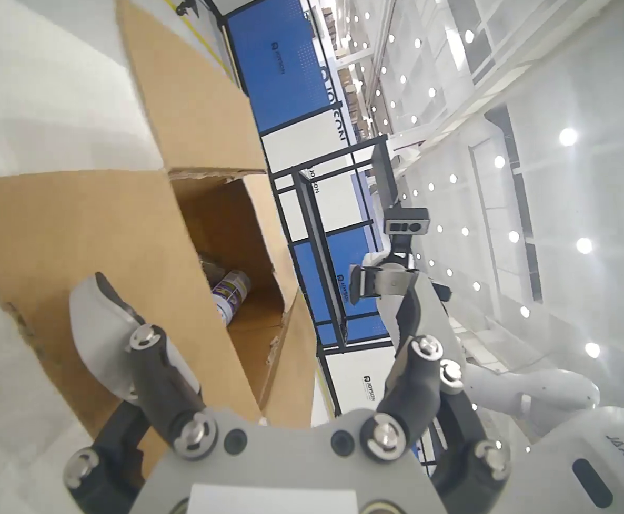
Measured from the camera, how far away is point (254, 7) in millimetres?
2877

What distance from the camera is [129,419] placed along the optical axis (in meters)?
0.073

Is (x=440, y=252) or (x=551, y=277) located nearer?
(x=551, y=277)

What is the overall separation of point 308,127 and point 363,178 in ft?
2.937

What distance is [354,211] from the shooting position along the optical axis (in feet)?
10.240

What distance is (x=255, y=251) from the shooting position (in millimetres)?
446

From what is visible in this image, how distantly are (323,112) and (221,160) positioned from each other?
3164mm

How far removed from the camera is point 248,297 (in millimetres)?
472

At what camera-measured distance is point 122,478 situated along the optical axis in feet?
0.198

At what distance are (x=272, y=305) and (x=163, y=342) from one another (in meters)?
0.382

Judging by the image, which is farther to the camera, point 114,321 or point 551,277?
point 551,277

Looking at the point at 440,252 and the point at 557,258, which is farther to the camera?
the point at 440,252

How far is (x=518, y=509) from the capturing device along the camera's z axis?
0.305 meters

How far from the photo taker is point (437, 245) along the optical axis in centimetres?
602.1

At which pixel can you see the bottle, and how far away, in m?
[229,293], 0.411 m

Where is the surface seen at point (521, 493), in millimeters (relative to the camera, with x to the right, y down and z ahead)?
(294, 326, 321)

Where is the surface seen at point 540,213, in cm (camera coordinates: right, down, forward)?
(384.8, -74.3, 436.0)

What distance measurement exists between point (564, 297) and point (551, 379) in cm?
557.8
